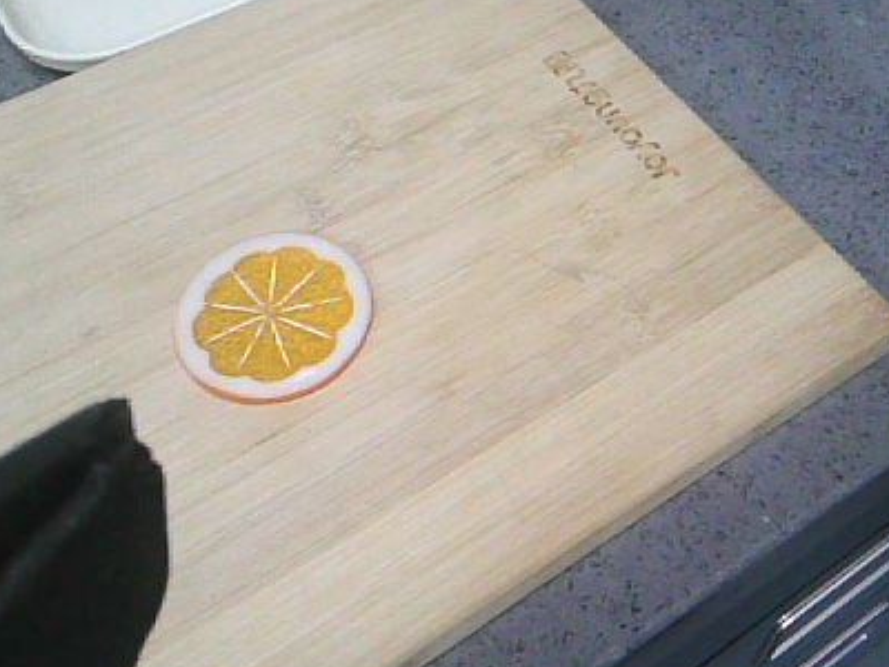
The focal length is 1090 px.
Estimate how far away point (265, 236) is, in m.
0.343
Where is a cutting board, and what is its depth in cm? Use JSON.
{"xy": [607, 305], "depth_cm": 33.3}
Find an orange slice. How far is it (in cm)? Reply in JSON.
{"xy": [276, 312], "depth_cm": 32.5}
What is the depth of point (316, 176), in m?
0.361
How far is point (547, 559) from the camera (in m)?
0.289
